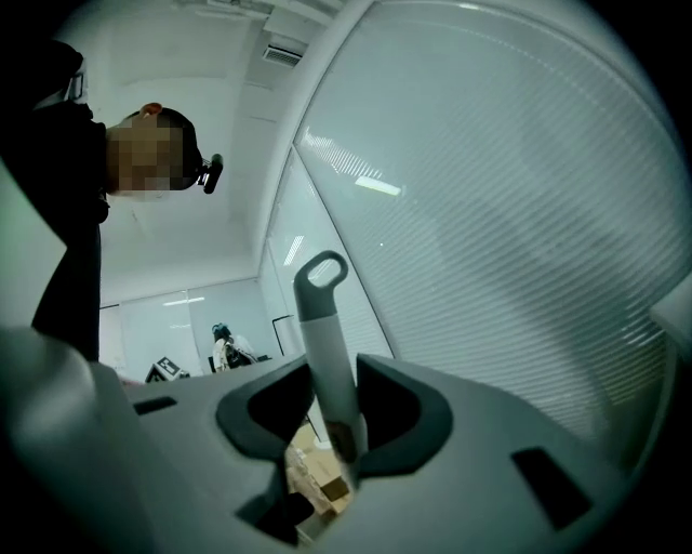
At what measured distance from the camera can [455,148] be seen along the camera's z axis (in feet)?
1.06

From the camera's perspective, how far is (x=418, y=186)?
17.09 inches

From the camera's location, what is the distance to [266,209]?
63.92 inches

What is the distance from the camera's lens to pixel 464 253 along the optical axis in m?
0.38

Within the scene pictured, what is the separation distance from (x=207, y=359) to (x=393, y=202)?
277.2cm

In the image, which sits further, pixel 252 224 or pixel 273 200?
pixel 252 224

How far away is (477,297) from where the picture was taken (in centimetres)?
36.6

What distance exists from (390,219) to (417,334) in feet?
1.37

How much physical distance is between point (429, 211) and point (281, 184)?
1286 millimetres

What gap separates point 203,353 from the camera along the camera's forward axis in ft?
5.68

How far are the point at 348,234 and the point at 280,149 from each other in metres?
1.14

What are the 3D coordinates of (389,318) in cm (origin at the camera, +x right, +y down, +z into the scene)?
(18.0, 16.9, 62.3)

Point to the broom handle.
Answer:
[324, 346]

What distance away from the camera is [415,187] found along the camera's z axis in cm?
44.4

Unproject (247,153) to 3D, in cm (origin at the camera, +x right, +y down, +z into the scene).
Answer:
(-133.0, -168.0, 173.0)

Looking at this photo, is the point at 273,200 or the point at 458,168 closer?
the point at 458,168

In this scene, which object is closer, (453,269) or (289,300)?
(453,269)

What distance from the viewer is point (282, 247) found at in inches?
56.06
